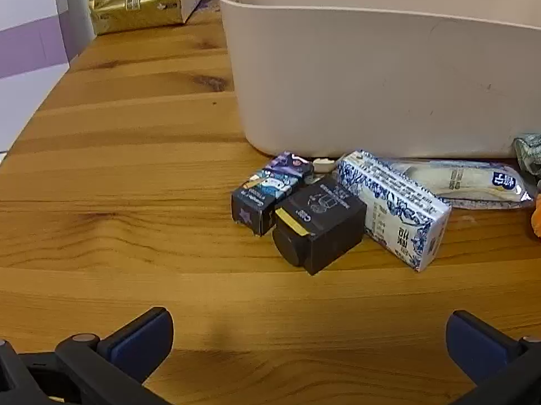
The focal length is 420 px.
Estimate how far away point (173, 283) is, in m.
0.226
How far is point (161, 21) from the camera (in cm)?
47.5
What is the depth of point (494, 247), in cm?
24.4
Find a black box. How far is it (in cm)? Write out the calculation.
Position in the image: (321, 220)
Endpoints: (279, 251), (356, 196)
Size in the image = √((356 - 279)² + (251 - 196)²) = 95 px
Actual size ≈ 5.1 cm
Distance from the camera = focal length · actual size / size in the image = 420 · 5.1 / 95 = 22.5 cm
